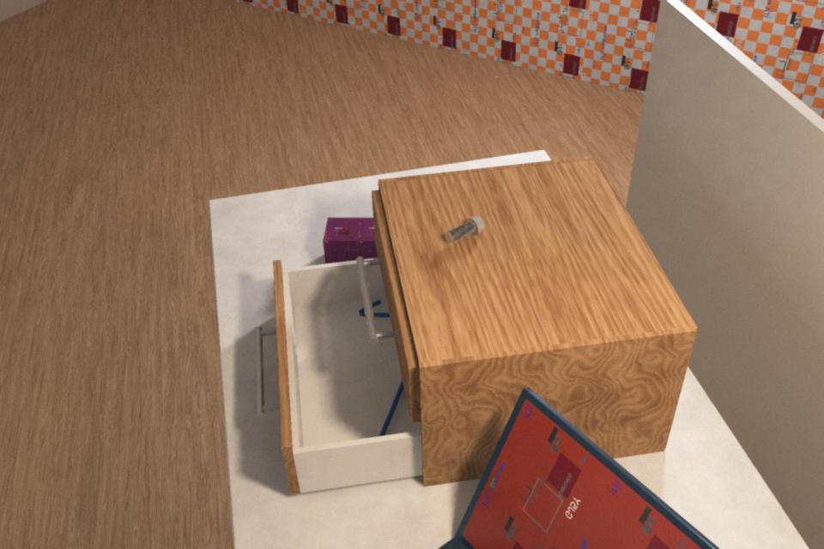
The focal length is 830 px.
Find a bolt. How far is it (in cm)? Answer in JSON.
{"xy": [466, 229], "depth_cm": 108.3}
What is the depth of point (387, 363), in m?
1.218
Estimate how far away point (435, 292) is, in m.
1.016
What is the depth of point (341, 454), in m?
1.017
